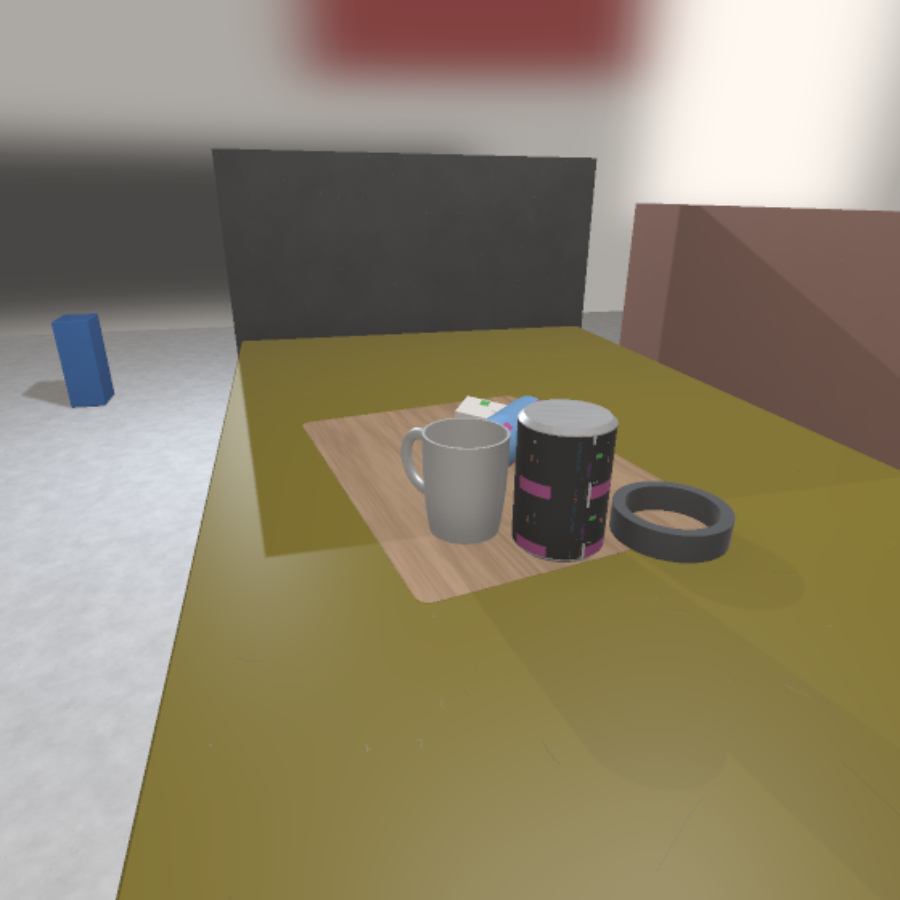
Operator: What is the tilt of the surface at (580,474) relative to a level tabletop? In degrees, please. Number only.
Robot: 90
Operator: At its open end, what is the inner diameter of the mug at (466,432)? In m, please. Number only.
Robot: 0.066
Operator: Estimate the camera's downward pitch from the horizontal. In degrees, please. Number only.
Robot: 23
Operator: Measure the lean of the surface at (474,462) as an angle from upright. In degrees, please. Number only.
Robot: 0
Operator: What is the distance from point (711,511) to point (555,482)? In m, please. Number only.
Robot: 0.165
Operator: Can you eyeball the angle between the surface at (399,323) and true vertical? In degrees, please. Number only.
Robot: 0
